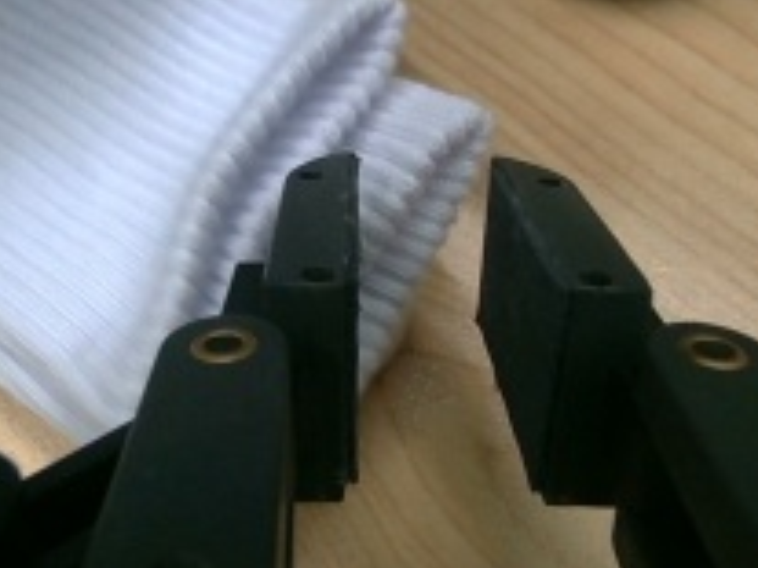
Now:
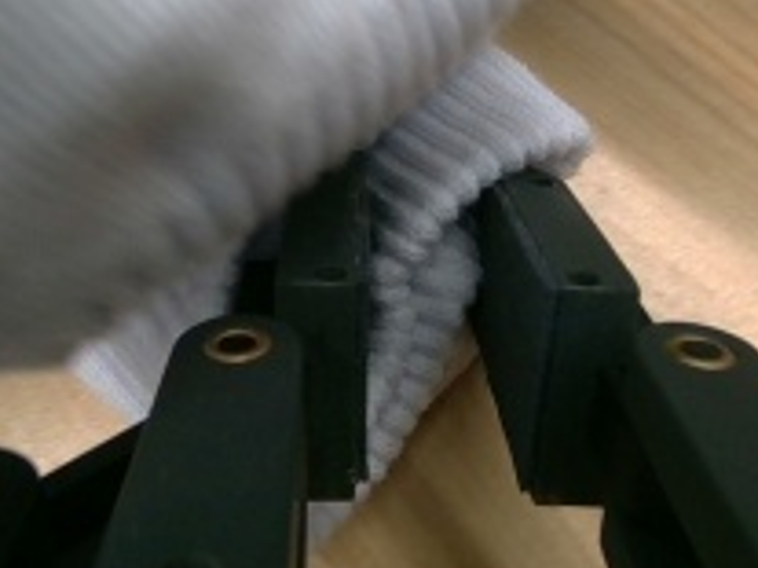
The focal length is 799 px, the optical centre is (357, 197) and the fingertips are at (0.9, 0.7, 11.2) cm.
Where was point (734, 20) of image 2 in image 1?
[472, 18]
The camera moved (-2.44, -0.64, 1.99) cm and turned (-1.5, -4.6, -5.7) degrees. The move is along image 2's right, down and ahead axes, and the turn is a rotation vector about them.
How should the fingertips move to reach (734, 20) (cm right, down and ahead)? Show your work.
In image 1: (472, 18)
Lens distortion: small
With the camera's turn undone = (472, 18) rotated by (1.5, 4.6, 5.7) degrees = (558, 9)
Shift in x = 558 − 734 = -176 px
Pixels from centre = 558 − 357 = 201 px
Depth = (focal length × move right − pixels from centre × move ahead) / shift = (799 × (-2.44) − 201 × 1.99) / (-176) = (-1949.56 − 399.99) / (-176) = -2349.55 / (-176) = 13.3 cm
Right of the camera = (x − centre x) × depth / focal length = (734 − 357) × 13.3 / 799 = 6.3 cm
Down from the camera = (y − centre y) × depth / focal length = (20 − 197) × 13.3 / 799 = -2.9 cm
From the fingertips = (right, down, depth) − fingertips = (6.3, -2.9, 13.3) − (0.9, 0.7, 11.2) = (5.4, -3.6, 2.1) cm
Would the fingertips close on that exact spot? no
